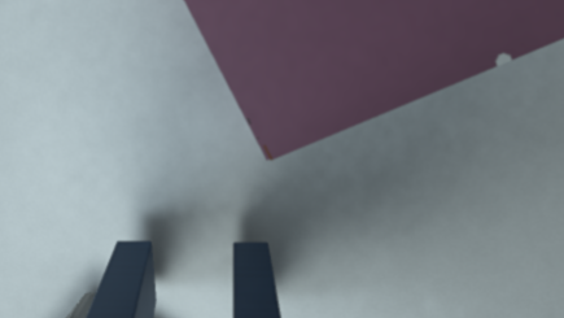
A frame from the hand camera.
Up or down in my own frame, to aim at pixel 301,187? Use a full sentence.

Seen from the hand camera, aiming at pixel 301,187 calls for a shift up.

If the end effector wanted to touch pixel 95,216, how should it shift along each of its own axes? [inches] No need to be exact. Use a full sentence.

Measured from the fingertips in the gripper frame, pixel 95,216 lies 1 inch to the left, 0 inches up and 0 inches forward.

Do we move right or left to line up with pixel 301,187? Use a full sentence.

With the gripper as reference, pixel 301,187 sits to the right.

